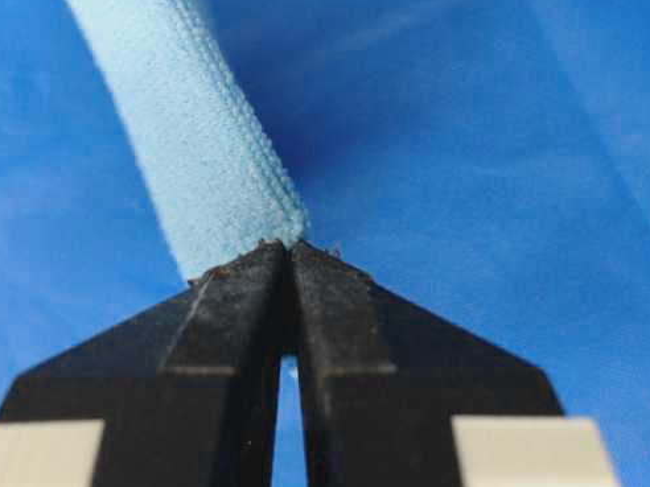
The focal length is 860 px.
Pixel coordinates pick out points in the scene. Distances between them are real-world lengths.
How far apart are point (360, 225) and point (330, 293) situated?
187 mm

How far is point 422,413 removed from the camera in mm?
79

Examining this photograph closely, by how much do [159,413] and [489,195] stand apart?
0.24 m

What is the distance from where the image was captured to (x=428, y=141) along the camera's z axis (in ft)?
1.02

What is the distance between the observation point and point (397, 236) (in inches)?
12.02

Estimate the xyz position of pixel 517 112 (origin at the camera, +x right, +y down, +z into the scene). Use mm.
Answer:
(70, -48, 315)

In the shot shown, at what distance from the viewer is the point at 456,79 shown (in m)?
0.32

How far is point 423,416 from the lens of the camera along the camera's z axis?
7.9 cm

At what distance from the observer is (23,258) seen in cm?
29.3

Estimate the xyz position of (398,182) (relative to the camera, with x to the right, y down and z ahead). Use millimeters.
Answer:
(26, -22, 309)

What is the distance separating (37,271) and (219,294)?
0.632 feet

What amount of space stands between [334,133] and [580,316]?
108 millimetres

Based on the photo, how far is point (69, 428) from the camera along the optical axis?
7.7 cm

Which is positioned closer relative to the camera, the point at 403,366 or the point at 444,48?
the point at 403,366

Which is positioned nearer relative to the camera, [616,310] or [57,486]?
[57,486]

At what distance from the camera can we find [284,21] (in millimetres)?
314

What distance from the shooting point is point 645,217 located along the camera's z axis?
311mm

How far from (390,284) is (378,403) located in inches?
8.75

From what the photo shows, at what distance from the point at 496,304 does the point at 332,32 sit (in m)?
0.12

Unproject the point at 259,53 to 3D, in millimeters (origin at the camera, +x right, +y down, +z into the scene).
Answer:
(-24, -69, 311)
